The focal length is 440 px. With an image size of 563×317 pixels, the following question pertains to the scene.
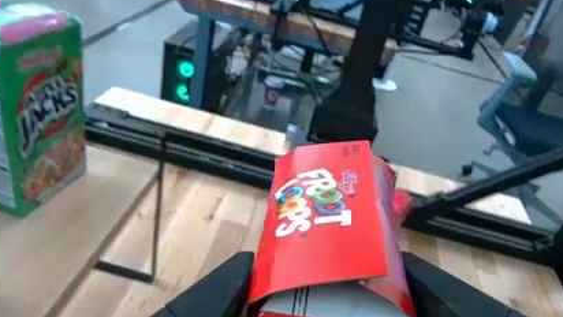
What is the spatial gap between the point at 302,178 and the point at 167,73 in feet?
7.330

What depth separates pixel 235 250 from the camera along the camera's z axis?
1.736 ft

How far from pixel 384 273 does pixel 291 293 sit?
1.8cm

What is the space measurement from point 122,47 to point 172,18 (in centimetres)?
94.4

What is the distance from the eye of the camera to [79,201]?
328 mm

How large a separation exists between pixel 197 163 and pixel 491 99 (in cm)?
206.4

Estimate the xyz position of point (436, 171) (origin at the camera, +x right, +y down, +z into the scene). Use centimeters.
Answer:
(91.4, 7.9, 259.2)

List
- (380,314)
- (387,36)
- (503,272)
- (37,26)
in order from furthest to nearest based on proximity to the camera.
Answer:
(503,272), (387,36), (37,26), (380,314)

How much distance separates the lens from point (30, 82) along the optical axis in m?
0.274

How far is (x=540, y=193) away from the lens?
249.3 cm

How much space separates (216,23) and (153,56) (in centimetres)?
173.6

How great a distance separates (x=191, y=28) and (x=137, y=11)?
1908 mm

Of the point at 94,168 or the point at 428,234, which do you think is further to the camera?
the point at 428,234

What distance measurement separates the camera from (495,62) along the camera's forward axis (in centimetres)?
442.3

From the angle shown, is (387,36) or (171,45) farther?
(171,45)

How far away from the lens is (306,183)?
0.111 meters

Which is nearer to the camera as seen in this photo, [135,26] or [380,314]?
[380,314]

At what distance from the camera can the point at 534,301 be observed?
22.21 inches

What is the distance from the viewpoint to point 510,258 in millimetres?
635

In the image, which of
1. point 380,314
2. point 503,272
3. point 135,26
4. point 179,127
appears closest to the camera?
point 380,314

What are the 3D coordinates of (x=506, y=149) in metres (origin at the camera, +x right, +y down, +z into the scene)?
(1.096, -0.041, 2.141)

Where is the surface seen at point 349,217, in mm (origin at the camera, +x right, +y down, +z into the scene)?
(15, 13, 96)

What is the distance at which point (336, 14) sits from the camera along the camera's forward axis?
5.438 feet
